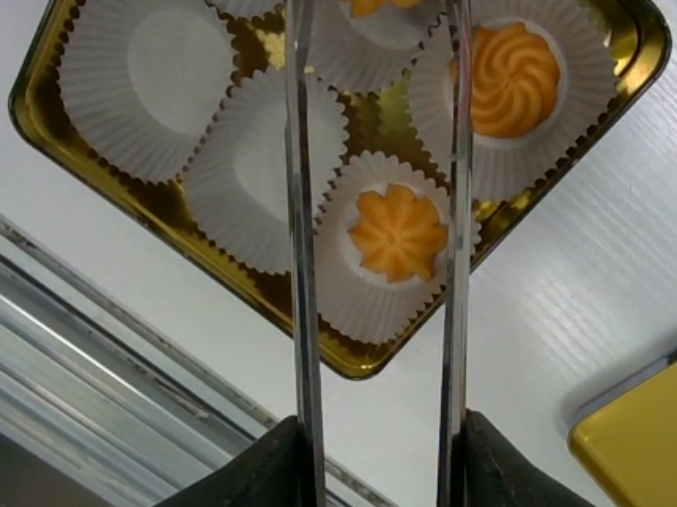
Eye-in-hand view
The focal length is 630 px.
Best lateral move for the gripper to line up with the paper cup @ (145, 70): left.
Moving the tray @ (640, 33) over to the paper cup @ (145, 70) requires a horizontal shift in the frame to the left.
